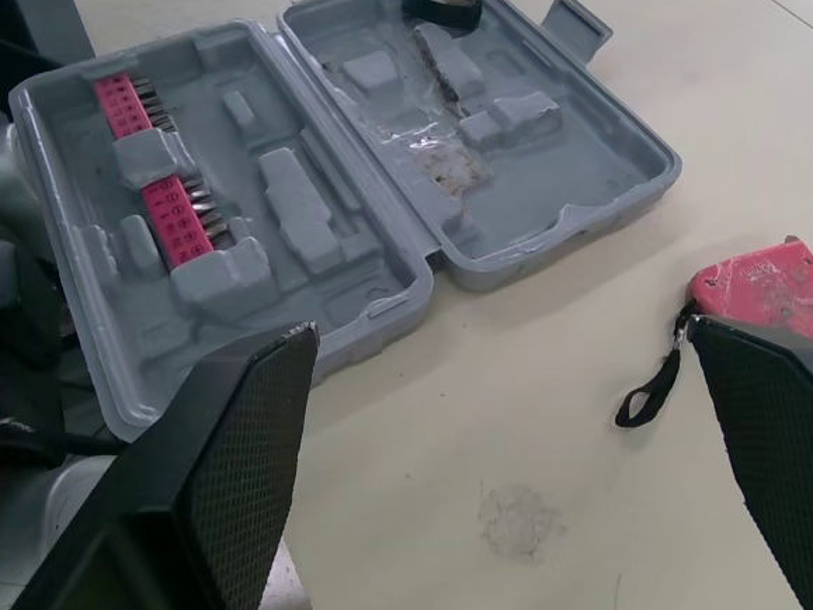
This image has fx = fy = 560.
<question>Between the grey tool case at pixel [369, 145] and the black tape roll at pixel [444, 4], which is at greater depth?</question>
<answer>The black tape roll.</answer>
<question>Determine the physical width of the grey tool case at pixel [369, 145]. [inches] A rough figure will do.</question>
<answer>About 10 in.</answer>
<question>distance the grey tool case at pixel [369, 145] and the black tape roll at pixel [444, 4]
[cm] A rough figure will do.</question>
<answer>About 11 cm.</answer>
